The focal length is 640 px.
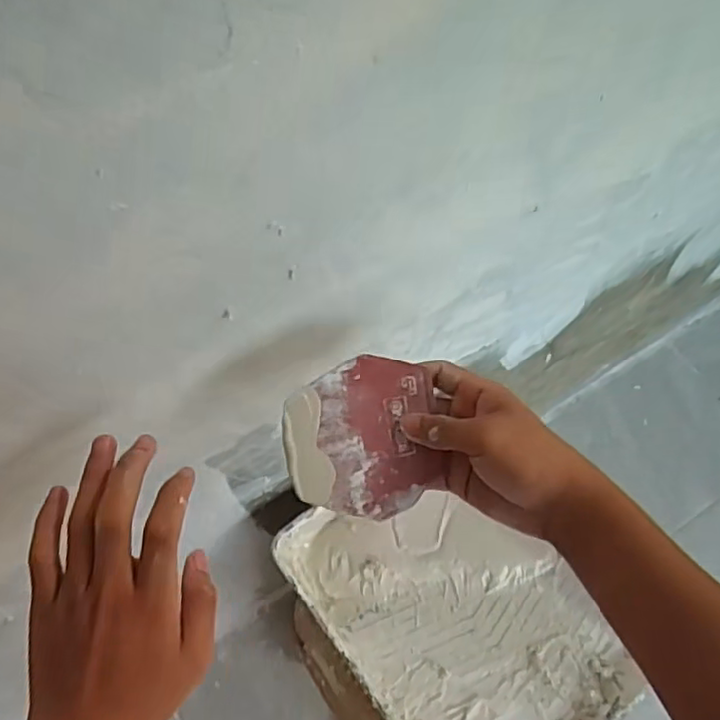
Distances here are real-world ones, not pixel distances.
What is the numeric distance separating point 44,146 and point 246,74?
81mm

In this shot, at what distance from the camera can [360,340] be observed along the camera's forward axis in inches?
20.69

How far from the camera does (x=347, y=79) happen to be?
289mm

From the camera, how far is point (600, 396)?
128.7 centimetres

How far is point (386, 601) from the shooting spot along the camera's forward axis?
2.314 feet

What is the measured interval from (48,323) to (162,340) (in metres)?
0.07

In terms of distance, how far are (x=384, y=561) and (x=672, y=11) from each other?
57.0 cm

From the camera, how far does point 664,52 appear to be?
0.42 meters

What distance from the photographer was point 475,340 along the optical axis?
67.6 cm

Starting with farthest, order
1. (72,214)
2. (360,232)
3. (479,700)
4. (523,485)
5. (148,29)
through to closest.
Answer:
(479,700) > (360,232) > (523,485) > (72,214) > (148,29)

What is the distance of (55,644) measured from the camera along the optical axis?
328 mm

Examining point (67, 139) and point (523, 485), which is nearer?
point (67, 139)

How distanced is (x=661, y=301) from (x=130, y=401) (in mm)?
884

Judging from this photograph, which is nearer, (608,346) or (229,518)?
(229,518)

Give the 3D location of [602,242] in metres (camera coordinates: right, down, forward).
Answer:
(0.240, -0.116, 0.636)

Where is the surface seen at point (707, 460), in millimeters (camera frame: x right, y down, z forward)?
(661, 191, 1218)

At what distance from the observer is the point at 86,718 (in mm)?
313

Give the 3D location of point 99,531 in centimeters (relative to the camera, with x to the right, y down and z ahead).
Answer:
(-13.2, 8.7, 32.6)

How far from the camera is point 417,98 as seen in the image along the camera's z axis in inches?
12.60

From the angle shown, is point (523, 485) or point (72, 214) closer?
point (72, 214)

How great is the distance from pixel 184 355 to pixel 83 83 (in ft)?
0.63

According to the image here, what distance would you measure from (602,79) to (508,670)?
0.56 metres

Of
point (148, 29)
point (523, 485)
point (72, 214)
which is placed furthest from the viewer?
point (523, 485)
